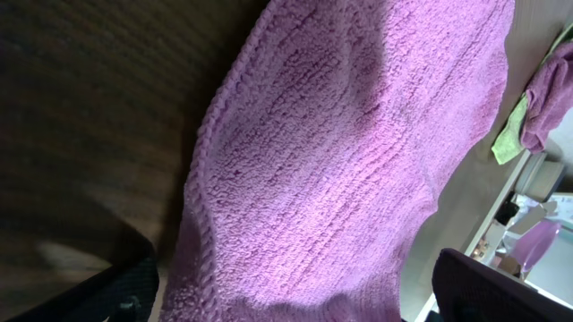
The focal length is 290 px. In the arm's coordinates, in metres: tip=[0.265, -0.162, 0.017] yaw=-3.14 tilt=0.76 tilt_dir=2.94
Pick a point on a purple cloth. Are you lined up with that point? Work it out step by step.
Purple cloth: pixel (353, 111)
Spot straight below the gripper: (234, 217)
Offset right in the picture ≈ 0.066 m
Offset up in the picture ≈ 0.025 m
Picture right, in the arm's axes = (cos(yaw), sin(yaw)) = (cos(-3.14), sin(-3.14)) = (-1.000, -0.002)
Picture up, in the arm's axes = (-sin(yaw), cos(yaw)) = (0.002, -1.000)
Move = offset right × picture right + offset up × picture up = 0.066 × (-1.000, -0.002) + 0.025 × (0.002, -1.000) = (-0.066, -0.025) m
Target = tip + move = (0.265, -0.162) + (-0.066, -0.025) = (0.199, -0.187) m
Length of the move = √((-0.066)² + (-0.025)²) = 0.071 m
Lined up (within 0.02 m)? 0.071 ≥ 0.02, so no
